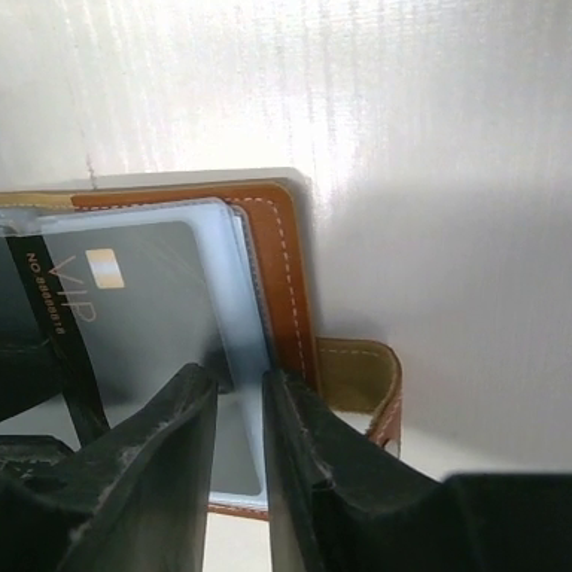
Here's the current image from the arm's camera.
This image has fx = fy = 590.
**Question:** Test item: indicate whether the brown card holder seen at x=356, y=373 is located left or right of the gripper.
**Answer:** Right

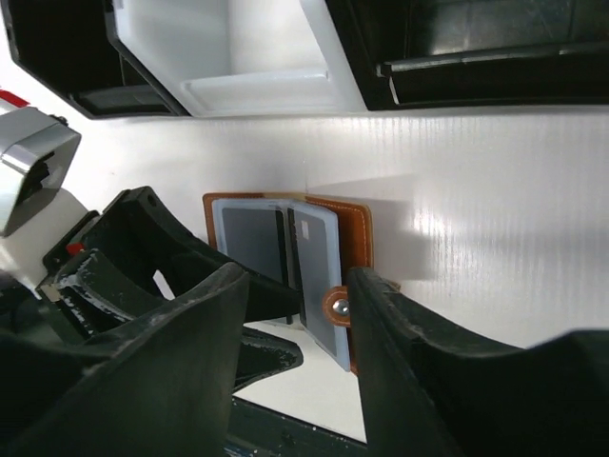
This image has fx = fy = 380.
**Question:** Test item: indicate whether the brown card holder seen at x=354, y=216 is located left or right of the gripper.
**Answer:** Right

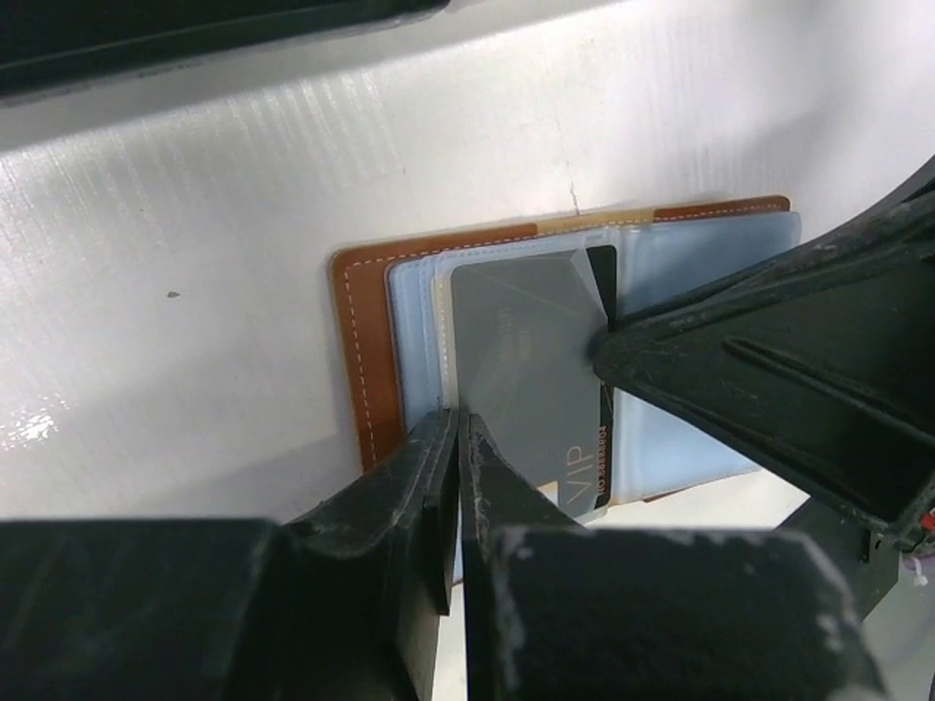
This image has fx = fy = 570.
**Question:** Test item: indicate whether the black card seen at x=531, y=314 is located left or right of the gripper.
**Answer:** Right

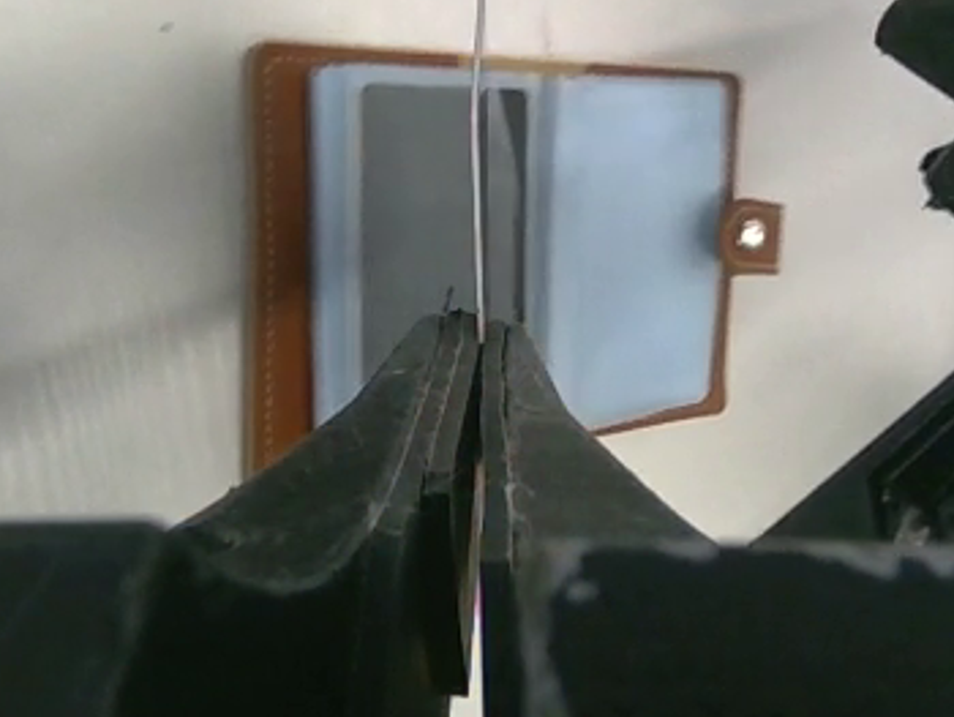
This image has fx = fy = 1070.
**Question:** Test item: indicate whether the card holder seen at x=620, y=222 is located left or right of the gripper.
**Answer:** Right

